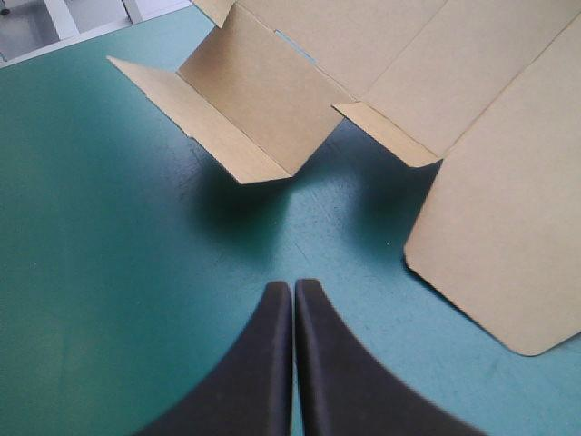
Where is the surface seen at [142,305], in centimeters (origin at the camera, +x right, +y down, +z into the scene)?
(-12.5, 9.6, 39.2)

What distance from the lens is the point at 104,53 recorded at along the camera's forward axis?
638mm

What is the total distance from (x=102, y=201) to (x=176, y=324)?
0.559 ft

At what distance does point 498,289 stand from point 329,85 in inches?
9.10

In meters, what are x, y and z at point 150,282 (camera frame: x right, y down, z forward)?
(-0.123, 0.078, 0.405)

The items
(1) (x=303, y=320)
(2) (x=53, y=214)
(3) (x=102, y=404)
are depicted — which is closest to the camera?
(1) (x=303, y=320)

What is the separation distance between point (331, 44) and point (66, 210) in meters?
0.318

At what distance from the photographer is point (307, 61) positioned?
44.2cm

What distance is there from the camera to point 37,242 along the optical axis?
0.446 meters

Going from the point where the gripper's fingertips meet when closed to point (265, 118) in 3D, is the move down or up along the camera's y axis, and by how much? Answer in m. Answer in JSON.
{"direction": "up", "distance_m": 0.110}

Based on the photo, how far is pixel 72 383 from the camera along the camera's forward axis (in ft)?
1.169

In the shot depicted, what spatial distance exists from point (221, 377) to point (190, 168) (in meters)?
0.425

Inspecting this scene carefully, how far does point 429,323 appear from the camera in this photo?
355 millimetres

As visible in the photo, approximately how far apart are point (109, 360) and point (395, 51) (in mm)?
368

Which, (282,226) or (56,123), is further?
(56,123)

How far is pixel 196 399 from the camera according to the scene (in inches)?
2.69

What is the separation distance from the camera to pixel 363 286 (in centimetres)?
38.0

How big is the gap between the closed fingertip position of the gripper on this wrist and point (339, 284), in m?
0.270

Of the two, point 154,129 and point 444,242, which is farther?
point 154,129

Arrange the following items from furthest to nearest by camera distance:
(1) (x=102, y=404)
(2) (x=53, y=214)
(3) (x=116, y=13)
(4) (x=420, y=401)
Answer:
1. (3) (x=116, y=13)
2. (2) (x=53, y=214)
3. (1) (x=102, y=404)
4. (4) (x=420, y=401)

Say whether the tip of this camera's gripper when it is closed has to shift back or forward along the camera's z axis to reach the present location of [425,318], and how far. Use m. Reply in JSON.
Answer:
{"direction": "forward", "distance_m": 0.238}

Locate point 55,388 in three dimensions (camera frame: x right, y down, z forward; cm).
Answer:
(-18.1, 15.1, 35.6)

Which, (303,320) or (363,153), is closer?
(303,320)

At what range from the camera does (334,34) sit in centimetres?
44.4

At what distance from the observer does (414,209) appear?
1.385 feet

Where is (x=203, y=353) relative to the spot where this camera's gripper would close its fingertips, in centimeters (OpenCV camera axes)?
(-6.8, 9.5, 23.9)

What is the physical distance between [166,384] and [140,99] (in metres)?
0.356
